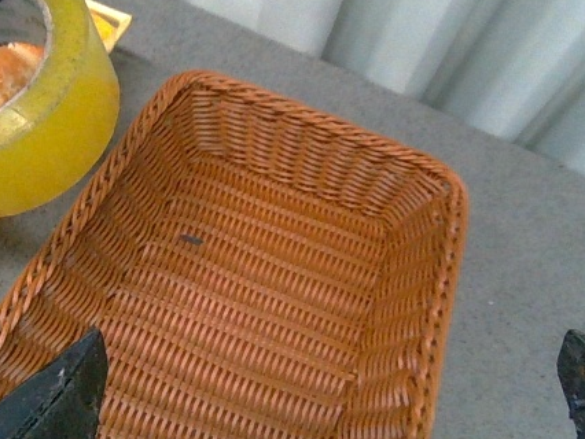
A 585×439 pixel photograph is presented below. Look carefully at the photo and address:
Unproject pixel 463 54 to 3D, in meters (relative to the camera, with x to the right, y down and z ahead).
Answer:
(0.173, -0.168, 0.558)

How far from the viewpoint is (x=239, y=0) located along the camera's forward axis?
55.8 cm

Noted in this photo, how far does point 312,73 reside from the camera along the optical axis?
561mm

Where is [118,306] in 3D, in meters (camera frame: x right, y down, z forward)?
(-0.114, 0.057, 0.354)

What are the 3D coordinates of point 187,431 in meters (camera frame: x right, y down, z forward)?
(-0.062, 0.126, 0.321)

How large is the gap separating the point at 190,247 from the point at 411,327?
0.163 metres

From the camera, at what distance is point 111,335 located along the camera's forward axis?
341mm

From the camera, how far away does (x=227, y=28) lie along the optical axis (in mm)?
571

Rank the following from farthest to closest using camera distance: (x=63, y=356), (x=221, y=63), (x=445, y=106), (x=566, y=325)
(x=445, y=106)
(x=221, y=63)
(x=566, y=325)
(x=63, y=356)

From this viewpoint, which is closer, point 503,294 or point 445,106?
point 503,294

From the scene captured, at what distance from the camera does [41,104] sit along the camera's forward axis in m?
0.203

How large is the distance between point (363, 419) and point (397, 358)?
0.043m

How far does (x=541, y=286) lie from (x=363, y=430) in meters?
0.237

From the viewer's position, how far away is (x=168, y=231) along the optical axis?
39.7 cm

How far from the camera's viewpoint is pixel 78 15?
0.716 ft

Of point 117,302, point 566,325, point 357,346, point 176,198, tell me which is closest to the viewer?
point 117,302

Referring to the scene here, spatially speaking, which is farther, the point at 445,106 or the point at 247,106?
the point at 445,106

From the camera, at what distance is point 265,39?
57.6cm

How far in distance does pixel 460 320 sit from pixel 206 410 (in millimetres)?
213

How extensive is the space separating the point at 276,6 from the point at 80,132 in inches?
14.69

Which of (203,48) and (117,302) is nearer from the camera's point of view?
(117,302)

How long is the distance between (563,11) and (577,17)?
0.013 meters

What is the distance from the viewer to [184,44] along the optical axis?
21.26 inches
